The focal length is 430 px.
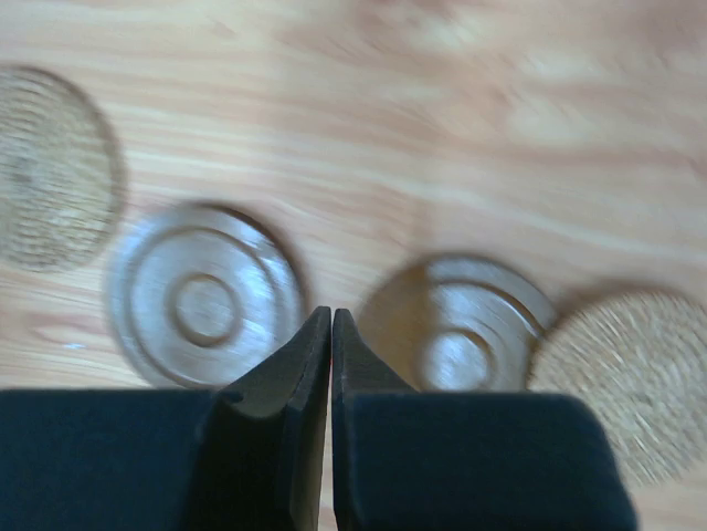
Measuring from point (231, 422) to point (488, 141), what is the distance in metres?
0.185

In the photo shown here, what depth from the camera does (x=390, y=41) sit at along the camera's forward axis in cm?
19.2

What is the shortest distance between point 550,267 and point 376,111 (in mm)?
109

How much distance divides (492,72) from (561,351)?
132mm

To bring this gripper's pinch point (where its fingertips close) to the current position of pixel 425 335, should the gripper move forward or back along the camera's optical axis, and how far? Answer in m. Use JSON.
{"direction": "forward", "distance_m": 0.059}

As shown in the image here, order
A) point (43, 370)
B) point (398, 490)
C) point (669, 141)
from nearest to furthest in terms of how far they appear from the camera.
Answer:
1. point (398, 490)
2. point (669, 141)
3. point (43, 370)

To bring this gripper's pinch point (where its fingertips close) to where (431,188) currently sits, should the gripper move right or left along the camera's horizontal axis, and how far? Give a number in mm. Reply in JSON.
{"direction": "right", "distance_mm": 45}

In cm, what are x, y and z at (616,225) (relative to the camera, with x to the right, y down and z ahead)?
(12.1, -1.7, 19.2)

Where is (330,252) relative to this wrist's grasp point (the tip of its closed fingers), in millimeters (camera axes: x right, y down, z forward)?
(-3, -25, 67)

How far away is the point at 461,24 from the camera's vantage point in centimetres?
18.6

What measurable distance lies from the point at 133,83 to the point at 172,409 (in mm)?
229

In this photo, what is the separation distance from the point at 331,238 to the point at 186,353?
0.333ft

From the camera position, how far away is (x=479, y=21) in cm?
18.5

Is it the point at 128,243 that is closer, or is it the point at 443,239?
the point at 443,239

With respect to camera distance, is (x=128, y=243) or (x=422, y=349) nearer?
(x=422, y=349)

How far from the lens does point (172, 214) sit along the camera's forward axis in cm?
22.3

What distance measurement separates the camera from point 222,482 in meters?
0.037

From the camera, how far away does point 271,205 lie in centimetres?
21.6

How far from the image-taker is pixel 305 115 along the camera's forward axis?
205 mm

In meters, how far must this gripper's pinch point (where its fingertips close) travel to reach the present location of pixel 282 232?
0.082

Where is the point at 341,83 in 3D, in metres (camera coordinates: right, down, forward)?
(-0.004, -0.083, 0.199)

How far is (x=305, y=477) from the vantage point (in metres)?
0.069

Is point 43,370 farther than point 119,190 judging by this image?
Yes

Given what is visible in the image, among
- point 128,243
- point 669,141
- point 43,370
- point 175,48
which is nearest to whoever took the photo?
point 669,141

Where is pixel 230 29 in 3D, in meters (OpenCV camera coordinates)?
(-0.057, -0.110, 0.202)

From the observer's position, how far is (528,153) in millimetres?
192

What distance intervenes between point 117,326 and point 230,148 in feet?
0.384
